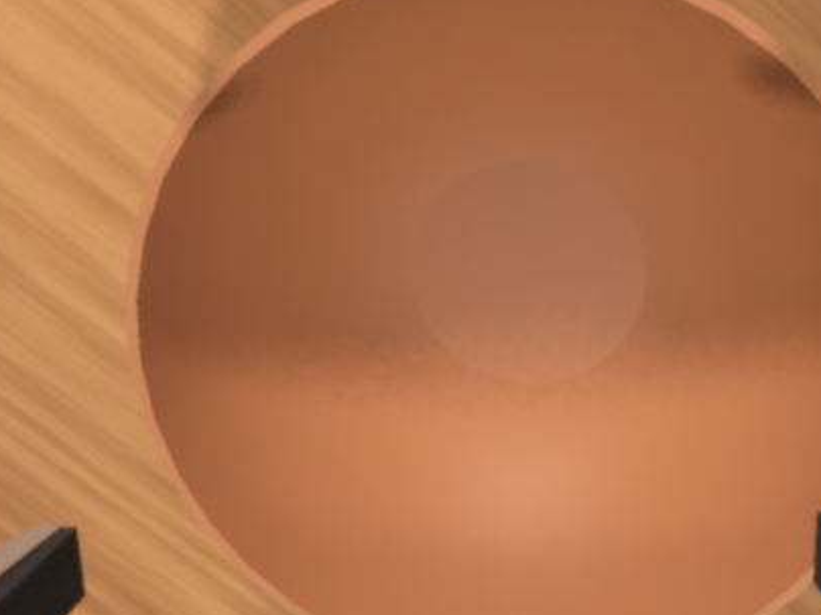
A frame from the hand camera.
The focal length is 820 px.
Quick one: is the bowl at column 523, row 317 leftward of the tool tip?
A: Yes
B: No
B
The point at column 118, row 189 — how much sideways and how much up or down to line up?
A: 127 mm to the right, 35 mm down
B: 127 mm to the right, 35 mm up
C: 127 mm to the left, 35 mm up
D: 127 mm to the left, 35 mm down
C
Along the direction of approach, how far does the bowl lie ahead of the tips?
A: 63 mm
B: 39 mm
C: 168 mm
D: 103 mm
C
